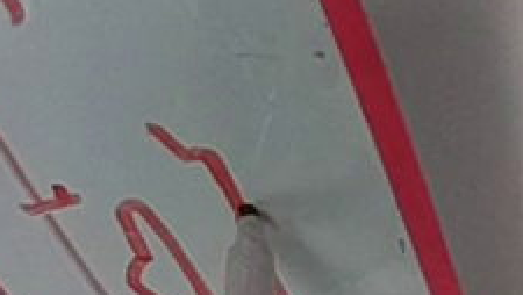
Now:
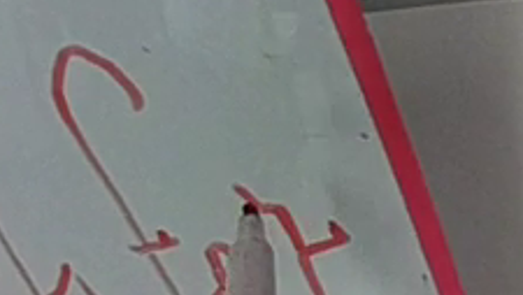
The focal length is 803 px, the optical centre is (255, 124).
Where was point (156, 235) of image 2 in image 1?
[52, 191]
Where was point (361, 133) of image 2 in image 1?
[317, 52]
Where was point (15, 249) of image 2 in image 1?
out of view
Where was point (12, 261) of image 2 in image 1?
out of view
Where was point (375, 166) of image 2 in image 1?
[336, 97]
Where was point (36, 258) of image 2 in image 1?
out of view
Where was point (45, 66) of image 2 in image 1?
out of view
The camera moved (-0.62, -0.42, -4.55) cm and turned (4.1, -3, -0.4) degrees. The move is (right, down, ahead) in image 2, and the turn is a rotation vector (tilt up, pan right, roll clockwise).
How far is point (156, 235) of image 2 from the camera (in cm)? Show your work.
Same point in image 1: (52, 191)
Lens distortion: small
With the camera's turn undone = (52, 191) rotated by (-4.1, 3, 0.4) degrees = (94, 247)
Shift in x = 94 − 156 = -62 px
Pixels from centre = 94 − 255 = -161 px
Depth = (focal length × move right − pixels from centre × move ahead) ÷ shift = (803 × (-0.62) − (-161) × (-4.55)) ÷ (-62) = (-497.86 − 732.55) ÷ (-62) = -1230.41 ÷ (-62) = 19.8 cm
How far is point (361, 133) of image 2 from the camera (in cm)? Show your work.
Same point in image 1: (317, 52)
Lens distortion: small
With the camera's turn undone = (317, 52) rotated by (-4.1, 3, 0.4) degrees = (360, 110)
Shift in y = 110 − 133 = -23 px
Pixels from centre = 110 − 124 = -14 px
Depth = (focal length × move down − pixels from centre × move ahead) ÷ shift = (803 × (-0.42) − (-14) × (-4.55)) ÷ (-23) = (-337.26 − 63.7) ÷ (-23) = -400.96 ÷ (-23) = 17.4 cm
